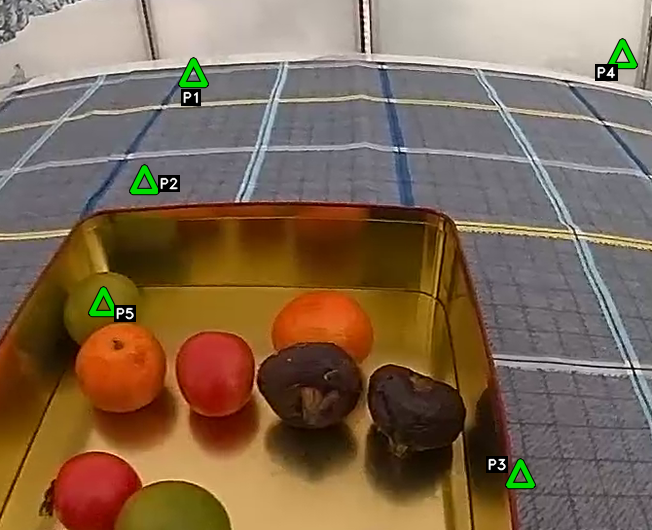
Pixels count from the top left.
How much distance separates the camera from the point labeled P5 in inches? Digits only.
9.8
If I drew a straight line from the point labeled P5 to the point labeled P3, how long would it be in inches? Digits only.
7.4
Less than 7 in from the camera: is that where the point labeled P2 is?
No
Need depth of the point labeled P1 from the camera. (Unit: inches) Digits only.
24.7
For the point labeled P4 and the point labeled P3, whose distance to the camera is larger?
point labeled P4
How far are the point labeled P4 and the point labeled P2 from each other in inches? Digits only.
34.8
